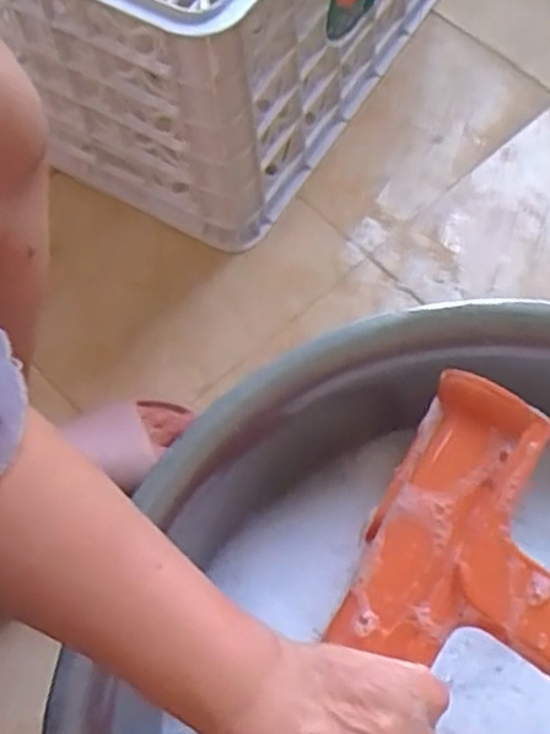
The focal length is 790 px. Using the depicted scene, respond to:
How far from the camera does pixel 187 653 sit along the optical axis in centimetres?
33.1

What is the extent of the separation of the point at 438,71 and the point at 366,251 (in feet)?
0.83

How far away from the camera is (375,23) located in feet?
2.68

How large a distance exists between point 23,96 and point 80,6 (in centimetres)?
28.5

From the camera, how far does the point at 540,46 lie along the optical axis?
90.1 centimetres

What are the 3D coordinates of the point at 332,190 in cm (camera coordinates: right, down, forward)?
(5.9, -18.1, 80.5)

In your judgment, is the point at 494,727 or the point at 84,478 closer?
the point at 84,478

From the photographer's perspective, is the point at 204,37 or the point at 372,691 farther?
the point at 204,37

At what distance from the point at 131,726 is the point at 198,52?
1.629ft

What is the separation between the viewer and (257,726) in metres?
0.33

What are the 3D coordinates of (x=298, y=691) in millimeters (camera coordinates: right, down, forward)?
(11, 139, 342)

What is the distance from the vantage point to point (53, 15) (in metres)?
0.63

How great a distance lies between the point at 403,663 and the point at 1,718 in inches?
14.84

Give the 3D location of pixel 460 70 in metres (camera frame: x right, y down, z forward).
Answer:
(0.209, -0.333, 0.868)

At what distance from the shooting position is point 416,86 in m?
0.87

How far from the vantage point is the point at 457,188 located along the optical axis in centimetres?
79.4

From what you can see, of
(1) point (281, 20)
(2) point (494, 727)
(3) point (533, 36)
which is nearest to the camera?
(2) point (494, 727)

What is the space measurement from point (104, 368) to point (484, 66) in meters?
0.53

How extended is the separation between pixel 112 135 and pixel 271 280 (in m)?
0.20

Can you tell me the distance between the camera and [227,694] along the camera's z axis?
1.087 ft

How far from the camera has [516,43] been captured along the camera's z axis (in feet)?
3.00

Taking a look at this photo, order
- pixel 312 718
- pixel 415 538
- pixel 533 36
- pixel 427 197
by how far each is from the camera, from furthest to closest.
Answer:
pixel 533 36
pixel 427 197
pixel 415 538
pixel 312 718

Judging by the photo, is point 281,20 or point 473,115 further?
point 473,115
